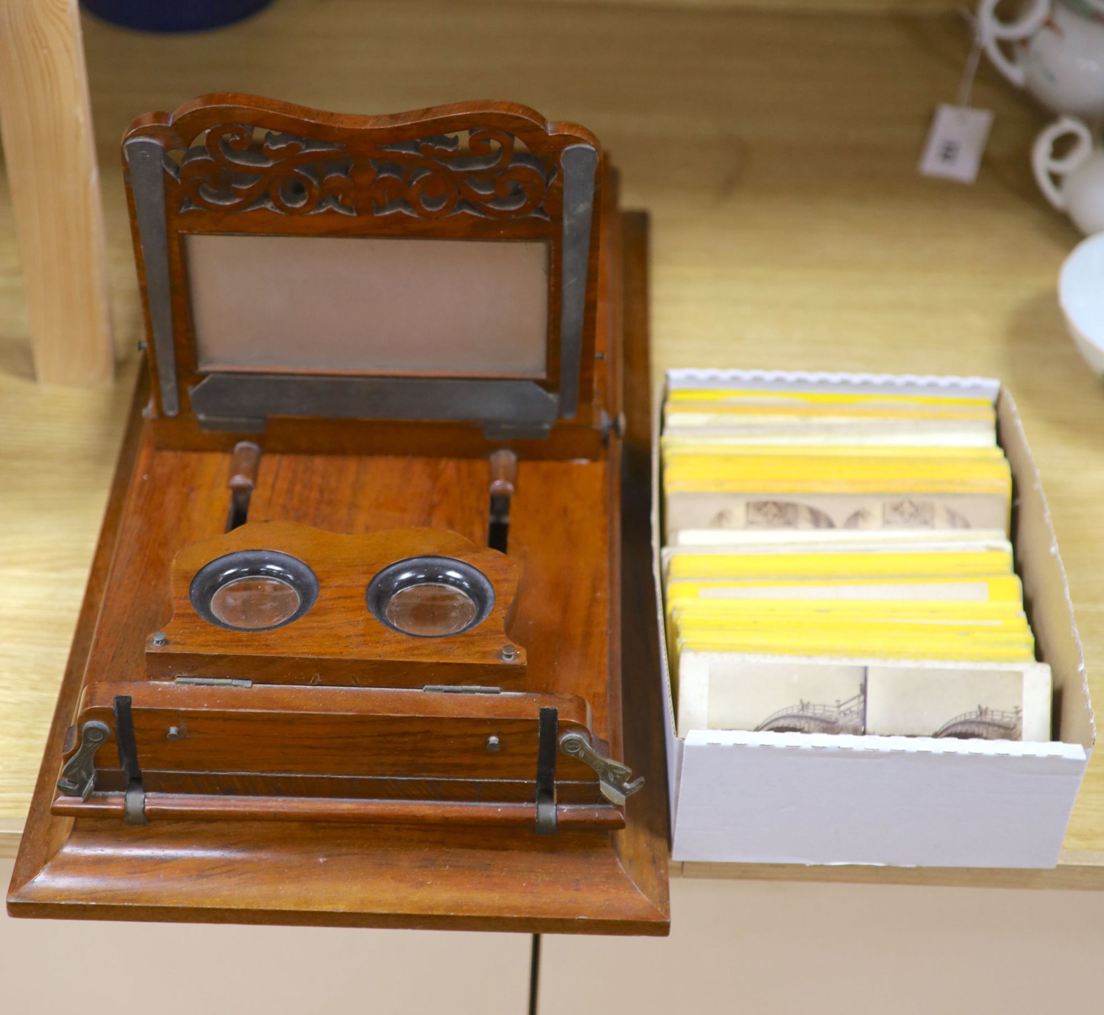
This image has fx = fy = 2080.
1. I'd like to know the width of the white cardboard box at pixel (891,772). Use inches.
8.2
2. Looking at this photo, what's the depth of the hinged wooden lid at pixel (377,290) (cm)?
104.8
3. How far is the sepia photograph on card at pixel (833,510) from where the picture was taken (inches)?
42.6
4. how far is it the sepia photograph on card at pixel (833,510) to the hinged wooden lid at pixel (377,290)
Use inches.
10.3
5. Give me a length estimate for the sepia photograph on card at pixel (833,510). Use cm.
17.6
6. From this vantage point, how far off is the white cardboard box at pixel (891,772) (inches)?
37.6
